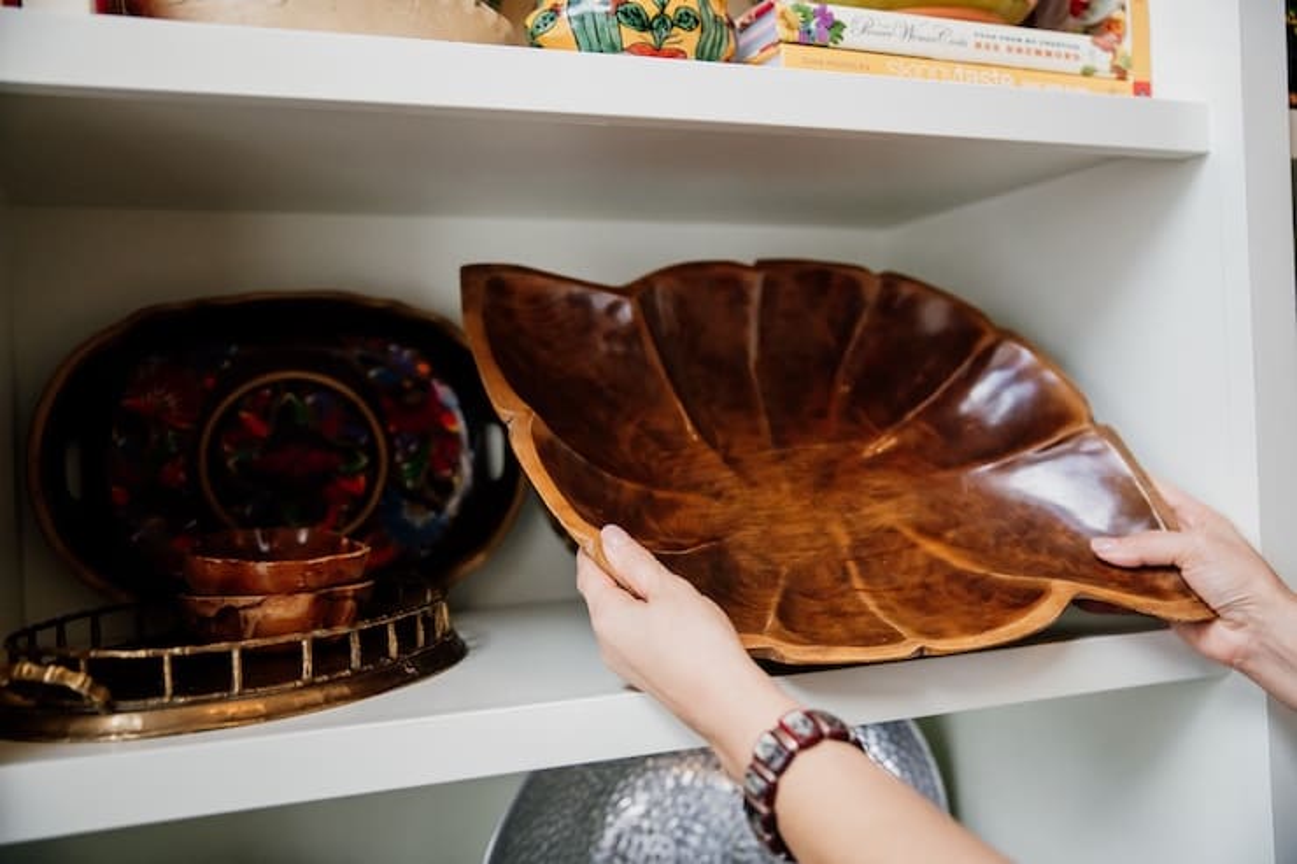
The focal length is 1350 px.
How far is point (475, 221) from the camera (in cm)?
113.2
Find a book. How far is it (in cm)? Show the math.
Position in the image: (940, 70)
Edge pixels: (754, 60), (1150, 92)
Apparent span = sqrt((1150 - 754)^2 + (92 - 60)^2) = 397 px
Actual span: about 26.5 cm
Depth = focal length * actual span / apparent span = 1350 * 26.5 / 397 = 90.1 cm
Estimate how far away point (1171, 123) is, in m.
0.91
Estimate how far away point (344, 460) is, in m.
1.05
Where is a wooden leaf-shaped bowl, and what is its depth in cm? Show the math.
Position in the image: (819, 451)
Edge pixels: (472, 340), (1208, 614)
Apparent span = sqrt((1208 - 472)^2 + (614 - 340)^2) = 785 px
Actual span: about 55.6 cm
Depth = focal length * actual span / apparent span = 1350 * 55.6 / 785 = 95.6 cm
